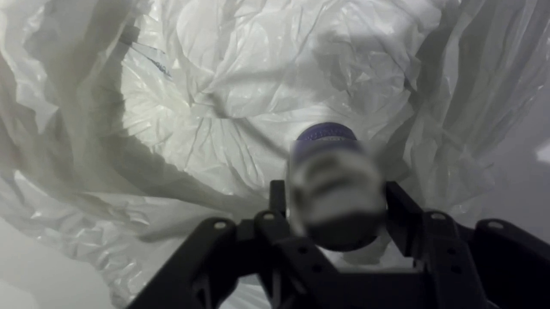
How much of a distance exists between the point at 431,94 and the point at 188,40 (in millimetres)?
148

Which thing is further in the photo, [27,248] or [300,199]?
[27,248]

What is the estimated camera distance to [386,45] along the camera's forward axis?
18.6 centimetres

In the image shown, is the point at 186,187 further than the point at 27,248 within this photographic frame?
No

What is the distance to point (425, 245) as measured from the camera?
0.338 feet

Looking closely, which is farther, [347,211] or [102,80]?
[102,80]

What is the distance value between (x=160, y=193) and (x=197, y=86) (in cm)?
7.7

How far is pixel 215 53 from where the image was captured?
0.18 m

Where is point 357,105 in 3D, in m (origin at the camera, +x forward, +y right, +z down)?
(0.198, 0.051, -0.032)

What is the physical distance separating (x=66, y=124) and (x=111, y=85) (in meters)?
0.04

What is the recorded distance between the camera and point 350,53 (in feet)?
0.61

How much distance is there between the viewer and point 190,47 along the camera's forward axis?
0.603ft

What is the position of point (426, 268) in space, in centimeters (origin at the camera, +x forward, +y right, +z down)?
(9.8, 4.7, 3.5)

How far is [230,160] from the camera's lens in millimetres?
209

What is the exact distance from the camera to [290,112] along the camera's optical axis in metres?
0.20

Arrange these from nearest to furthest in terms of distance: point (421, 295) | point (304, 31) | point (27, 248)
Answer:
point (421, 295) → point (304, 31) → point (27, 248)

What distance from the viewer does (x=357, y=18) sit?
182 millimetres

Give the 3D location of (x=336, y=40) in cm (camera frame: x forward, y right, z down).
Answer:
(18.4, 3.5, -6.8)

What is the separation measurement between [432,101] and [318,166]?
3.69 inches

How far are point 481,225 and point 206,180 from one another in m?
0.16

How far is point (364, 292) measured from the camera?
8.5 cm

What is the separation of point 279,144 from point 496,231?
0.406 ft

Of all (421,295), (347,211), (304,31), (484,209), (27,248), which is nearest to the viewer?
(421,295)
